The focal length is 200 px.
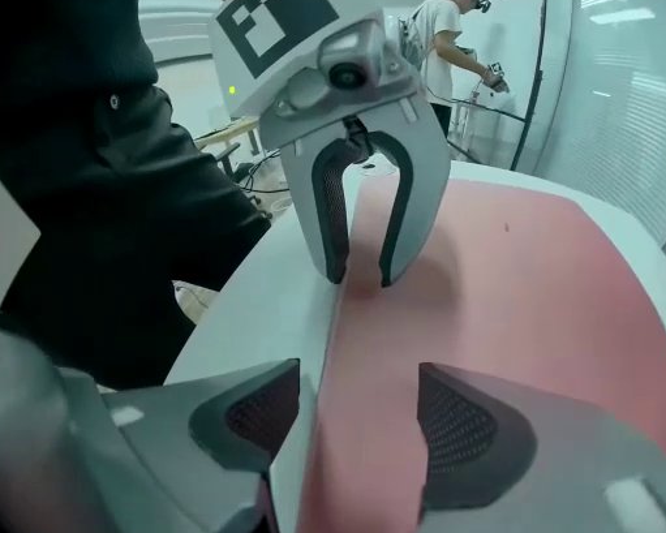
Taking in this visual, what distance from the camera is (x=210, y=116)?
1638 millimetres

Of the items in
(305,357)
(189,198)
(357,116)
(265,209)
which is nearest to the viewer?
(357,116)

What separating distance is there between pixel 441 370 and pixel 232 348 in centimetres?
14.3

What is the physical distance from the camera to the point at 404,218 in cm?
10.2

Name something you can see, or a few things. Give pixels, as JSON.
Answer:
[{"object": "person", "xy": [448, 30]}]

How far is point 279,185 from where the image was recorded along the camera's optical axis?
7.669 feet

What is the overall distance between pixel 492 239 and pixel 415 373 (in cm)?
16.2

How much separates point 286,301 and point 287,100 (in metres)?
0.14

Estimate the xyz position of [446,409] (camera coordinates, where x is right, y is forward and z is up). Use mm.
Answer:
(42, 58, -56)

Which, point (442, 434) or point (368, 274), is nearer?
point (442, 434)

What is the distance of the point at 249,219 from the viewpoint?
0.35 meters

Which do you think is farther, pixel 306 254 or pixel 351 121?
pixel 306 254

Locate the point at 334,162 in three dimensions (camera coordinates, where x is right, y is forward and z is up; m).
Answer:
(-0.001, 0.122, 0.068)

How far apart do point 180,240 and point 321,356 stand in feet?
0.95

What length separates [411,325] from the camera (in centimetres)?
12.9

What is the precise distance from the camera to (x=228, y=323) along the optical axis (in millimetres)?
155

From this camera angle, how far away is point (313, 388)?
114 mm

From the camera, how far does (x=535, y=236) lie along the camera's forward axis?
156mm
